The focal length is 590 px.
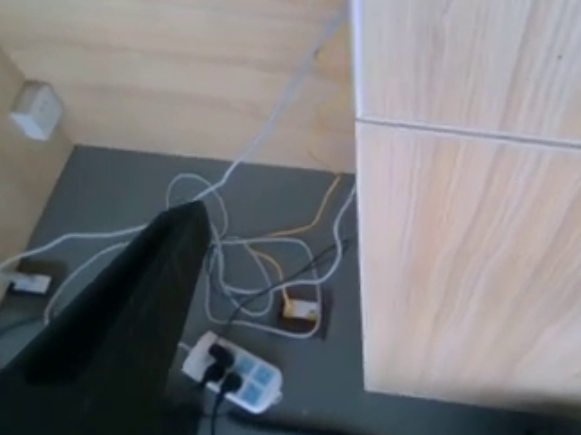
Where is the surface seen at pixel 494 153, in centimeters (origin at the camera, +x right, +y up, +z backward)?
(12.9, 4.2, -36.3)

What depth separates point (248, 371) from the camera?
980 millimetres

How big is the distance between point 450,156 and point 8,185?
915mm

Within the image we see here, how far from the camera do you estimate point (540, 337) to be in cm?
61.6

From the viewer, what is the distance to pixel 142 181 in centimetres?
118.4

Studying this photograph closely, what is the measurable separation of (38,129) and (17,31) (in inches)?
6.61

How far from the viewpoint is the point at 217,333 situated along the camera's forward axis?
1.028 m

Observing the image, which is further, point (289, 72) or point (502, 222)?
point (289, 72)

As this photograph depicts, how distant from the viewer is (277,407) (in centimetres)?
96.9

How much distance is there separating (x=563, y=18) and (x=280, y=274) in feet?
2.712

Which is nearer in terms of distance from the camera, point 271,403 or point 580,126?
point 580,126

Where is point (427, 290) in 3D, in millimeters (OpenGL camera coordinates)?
(132, -70, -557)

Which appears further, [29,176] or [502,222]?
[29,176]

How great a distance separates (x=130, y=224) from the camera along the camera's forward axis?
45.01 inches

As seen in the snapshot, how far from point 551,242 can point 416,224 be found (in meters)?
0.108

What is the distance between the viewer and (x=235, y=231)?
3.636 feet

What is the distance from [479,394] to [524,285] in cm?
39.3

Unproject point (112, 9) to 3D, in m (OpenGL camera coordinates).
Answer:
(-0.251, 0.301, -0.930)

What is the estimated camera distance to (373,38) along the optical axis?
1.001 feet

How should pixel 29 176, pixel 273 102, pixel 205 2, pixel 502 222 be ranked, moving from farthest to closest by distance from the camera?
pixel 29 176 → pixel 273 102 → pixel 205 2 → pixel 502 222

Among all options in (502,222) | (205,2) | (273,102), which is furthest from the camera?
(273,102)

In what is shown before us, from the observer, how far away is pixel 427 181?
0.403 metres

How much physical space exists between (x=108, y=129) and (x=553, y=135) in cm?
98.1
